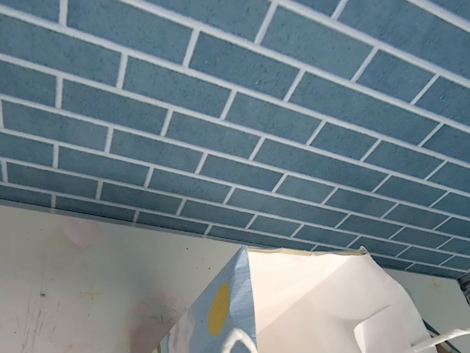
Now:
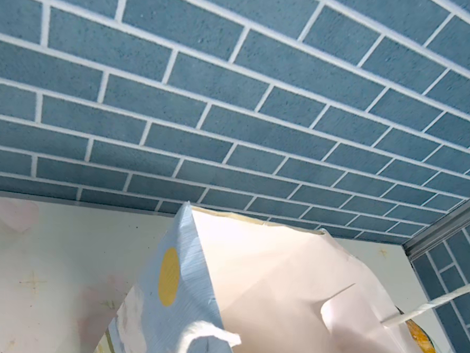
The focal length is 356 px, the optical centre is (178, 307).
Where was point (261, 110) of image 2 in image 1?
[313, 143]
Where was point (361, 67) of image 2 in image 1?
[414, 104]
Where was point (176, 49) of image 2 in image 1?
[234, 90]
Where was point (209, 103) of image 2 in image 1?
[262, 137]
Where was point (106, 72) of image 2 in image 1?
[170, 109]
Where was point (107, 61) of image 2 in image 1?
[173, 100]
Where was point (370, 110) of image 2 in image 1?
[424, 144]
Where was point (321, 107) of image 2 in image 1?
[373, 141]
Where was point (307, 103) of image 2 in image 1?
[358, 137]
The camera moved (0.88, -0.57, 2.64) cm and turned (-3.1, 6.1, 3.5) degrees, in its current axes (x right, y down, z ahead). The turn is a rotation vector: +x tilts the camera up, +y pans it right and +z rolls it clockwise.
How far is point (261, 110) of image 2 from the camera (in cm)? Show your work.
Match in image 1: (313, 143)
Lens distortion: small, but non-square pixels can throw off triangulation
Estimated depth ≈ 44.4 cm
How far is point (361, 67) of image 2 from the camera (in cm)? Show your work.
Match in image 1: (414, 104)
Lens distortion: small, but non-square pixels can throw off triangulation
Estimated depth ≈ 42.1 cm
